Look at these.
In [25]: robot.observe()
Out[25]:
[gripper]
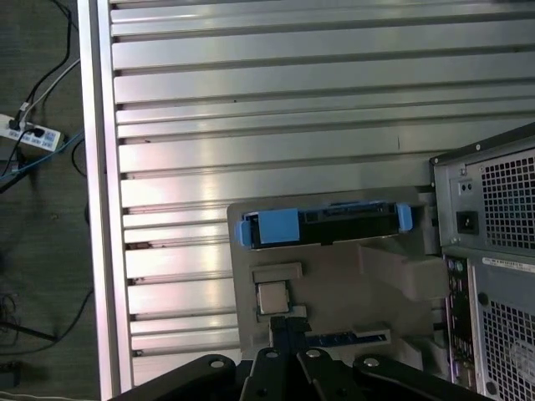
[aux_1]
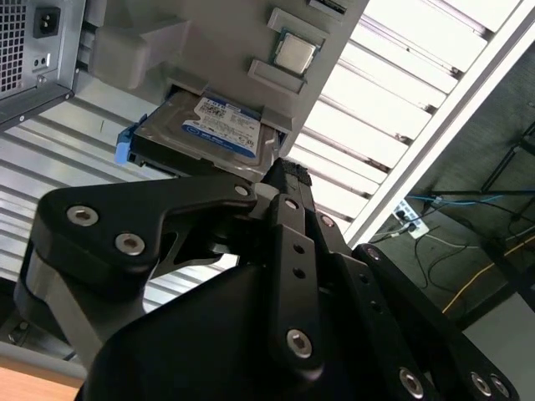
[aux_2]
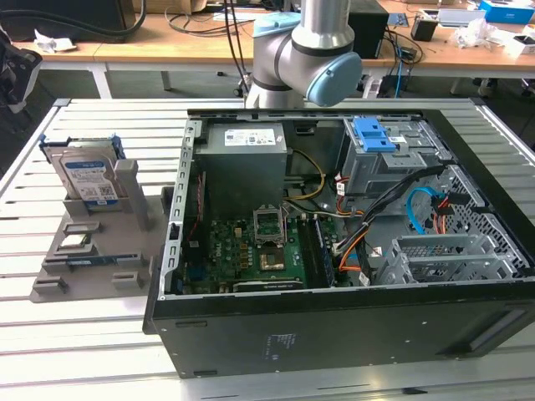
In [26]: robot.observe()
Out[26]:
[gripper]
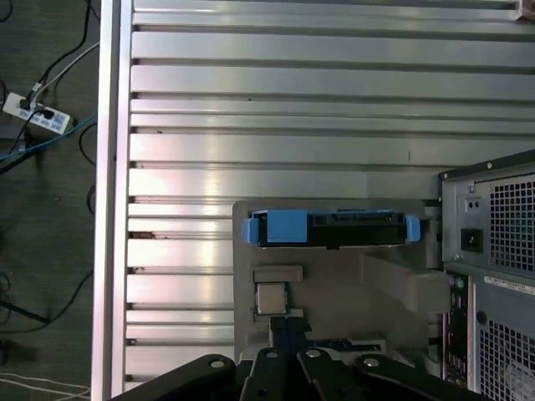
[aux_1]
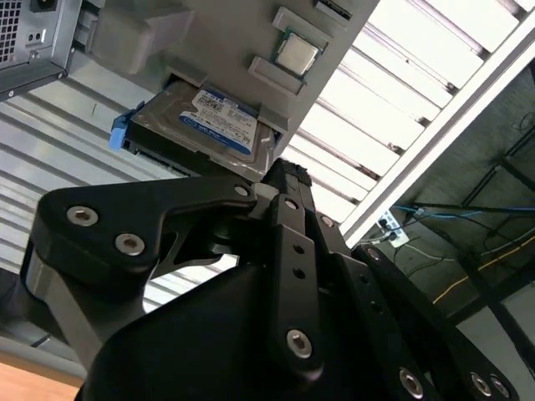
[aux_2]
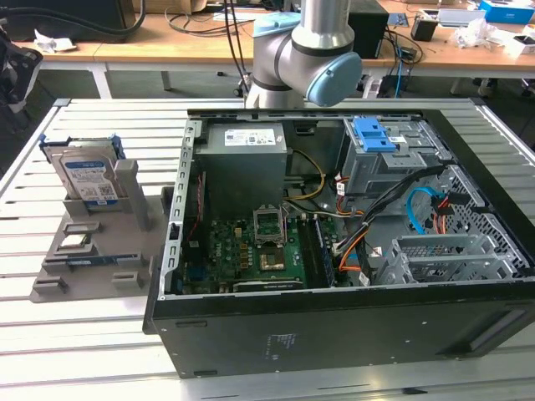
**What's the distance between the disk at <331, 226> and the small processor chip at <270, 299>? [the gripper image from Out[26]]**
roughly 0.164 m

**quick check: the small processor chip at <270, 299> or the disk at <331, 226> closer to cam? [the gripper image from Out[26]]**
the disk

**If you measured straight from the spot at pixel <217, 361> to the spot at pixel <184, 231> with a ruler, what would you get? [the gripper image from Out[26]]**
roughly 0.279 m

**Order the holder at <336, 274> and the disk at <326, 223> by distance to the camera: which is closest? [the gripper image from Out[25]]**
the disk

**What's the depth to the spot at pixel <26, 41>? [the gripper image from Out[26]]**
roughly 1.221 m

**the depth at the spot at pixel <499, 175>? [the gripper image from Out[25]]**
roughly 0.293 m

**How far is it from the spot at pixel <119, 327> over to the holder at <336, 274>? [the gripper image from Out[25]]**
roughly 0.249 m

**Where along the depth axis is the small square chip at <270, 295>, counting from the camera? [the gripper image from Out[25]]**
roughly 0.357 m

